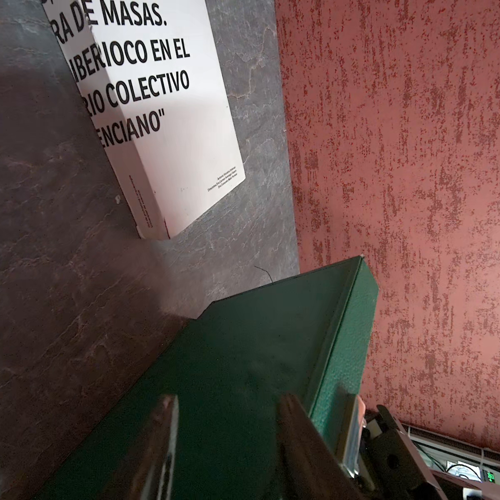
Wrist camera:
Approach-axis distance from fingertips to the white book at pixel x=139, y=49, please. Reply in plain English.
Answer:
The approach depth from the fingertips to the white book is about 0.213 metres.
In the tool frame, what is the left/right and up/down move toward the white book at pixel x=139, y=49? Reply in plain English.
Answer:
The alignment correction needed for the white book at pixel x=139, y=49 in the gripper frame is 0.072 metres left and 0.120 metres up.
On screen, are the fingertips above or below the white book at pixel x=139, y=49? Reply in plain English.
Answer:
In the image, the fingertips are below the white book at pixel x=139, y=49.
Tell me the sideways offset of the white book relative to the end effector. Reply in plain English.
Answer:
Centering the tool tip on the white book calls for a sideways translation of 0.072 metres left.
